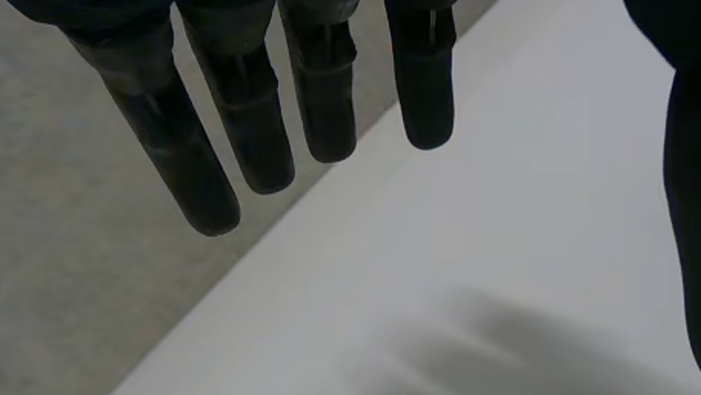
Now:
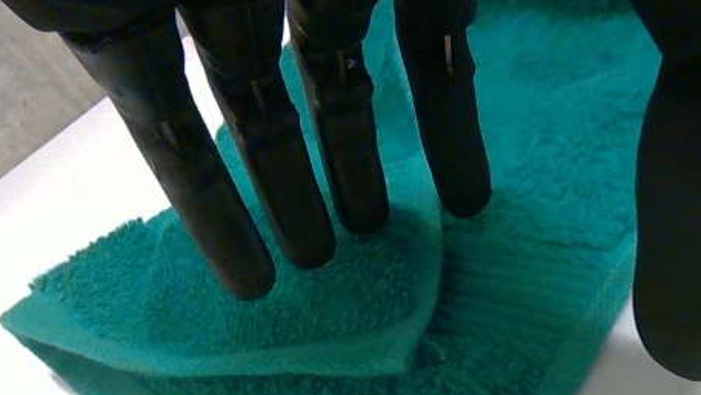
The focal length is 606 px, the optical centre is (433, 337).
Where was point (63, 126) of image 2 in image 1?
[392, 103]
